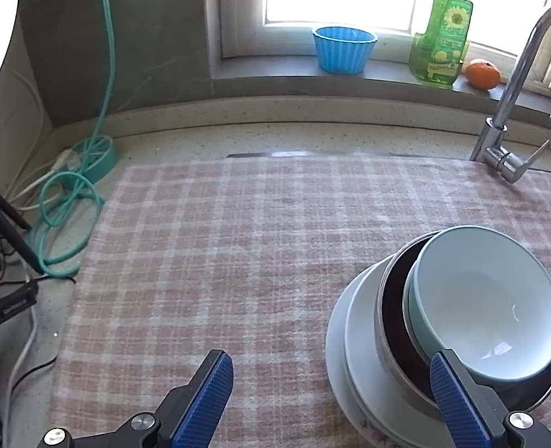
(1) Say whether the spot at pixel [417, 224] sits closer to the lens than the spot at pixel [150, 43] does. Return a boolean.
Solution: True
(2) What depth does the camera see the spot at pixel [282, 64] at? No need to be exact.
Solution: Close to 57 cm.
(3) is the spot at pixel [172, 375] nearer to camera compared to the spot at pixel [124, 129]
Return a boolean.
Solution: True
